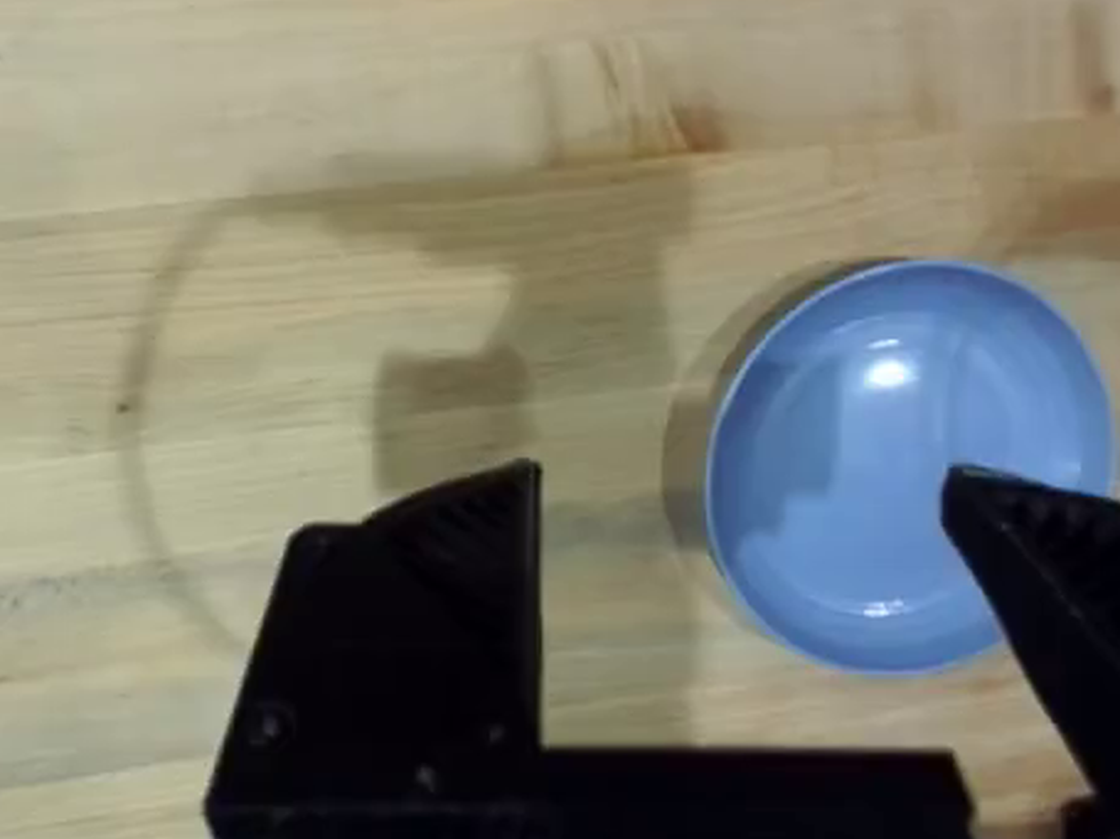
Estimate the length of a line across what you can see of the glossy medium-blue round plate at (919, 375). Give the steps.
Real size ≈ 17.5 cm
Edge pixels: (774, 633), (1024, 289)
Size in the image = √((1024 - 774)² + (633 - 289)²) = 425 px
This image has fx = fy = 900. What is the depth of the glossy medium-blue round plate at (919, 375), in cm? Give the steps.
Distance from the camera = focal length · real size / size in the image = 900 · 17.5 / 425 = 37.1 cm
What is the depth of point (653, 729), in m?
0.407
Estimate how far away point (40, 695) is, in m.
0.377
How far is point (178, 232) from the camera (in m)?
0.347
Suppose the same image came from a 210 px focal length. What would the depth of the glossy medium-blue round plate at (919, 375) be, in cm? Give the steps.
Distance from the camera = focal length · real size / size in the image = 210 · 17.5 / 425 = 8.6 cm
